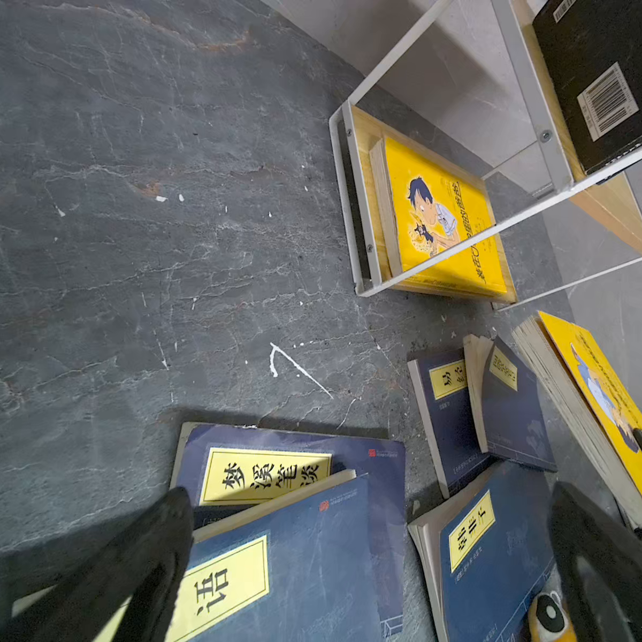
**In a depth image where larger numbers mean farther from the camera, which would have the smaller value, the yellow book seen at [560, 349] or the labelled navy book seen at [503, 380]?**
The yellow book.

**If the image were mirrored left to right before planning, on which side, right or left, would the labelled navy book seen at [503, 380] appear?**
Left.

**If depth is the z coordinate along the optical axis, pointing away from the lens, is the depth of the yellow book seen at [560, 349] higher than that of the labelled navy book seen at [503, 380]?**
No.

